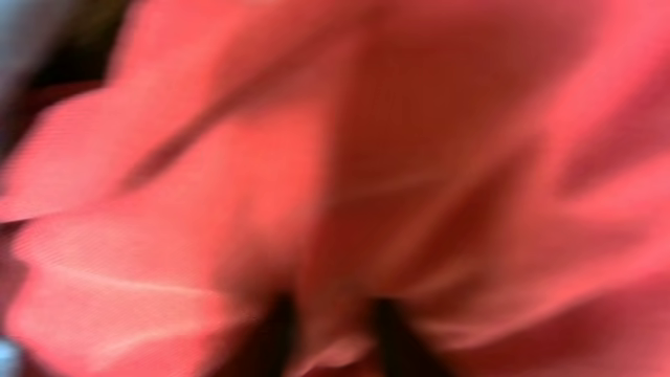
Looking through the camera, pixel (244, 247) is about 10.2 cm away.
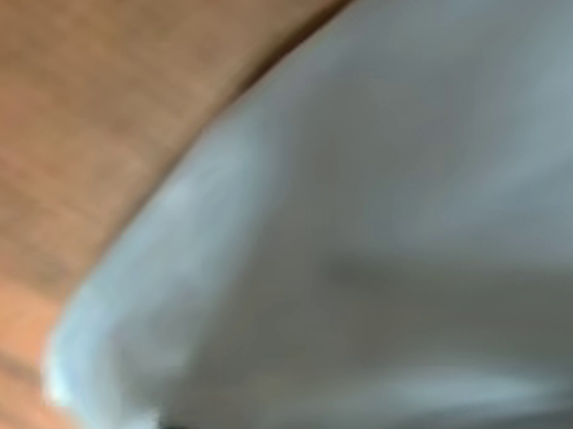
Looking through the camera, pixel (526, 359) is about 8.7 cm away.
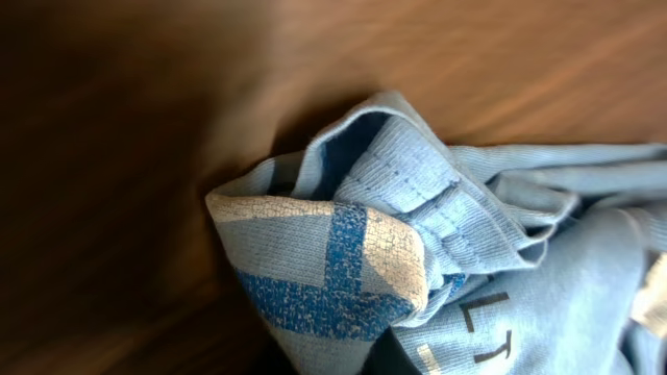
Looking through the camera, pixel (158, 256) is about 8.1 cm away.
